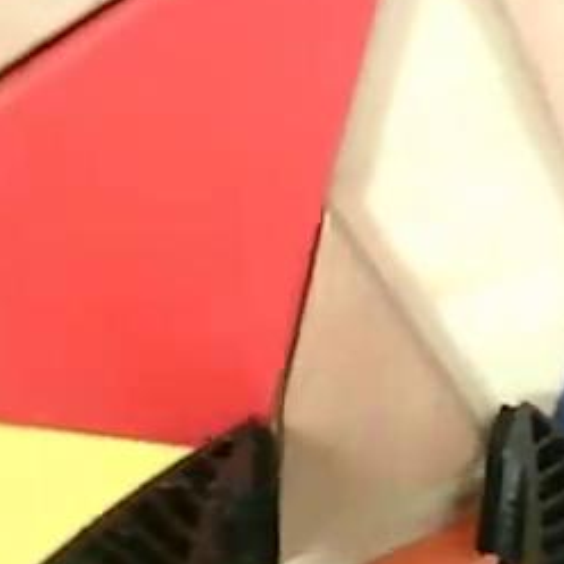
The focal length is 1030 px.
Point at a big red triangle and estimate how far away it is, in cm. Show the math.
Location: (76, 258)
Opposite edges: (7, 74), (234, 423)
Size in the image = √((234 − 7)² + (423 − 74)²) = 416 px
Physical size ≈ 4.8 cm
Distance from the camera = focal length × physical size ÷ size in the image = 1030 × 4.8 ÷ 416 = 11.9 cm
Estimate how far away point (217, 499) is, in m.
0.11
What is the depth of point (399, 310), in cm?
12.3
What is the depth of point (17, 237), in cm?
11.4
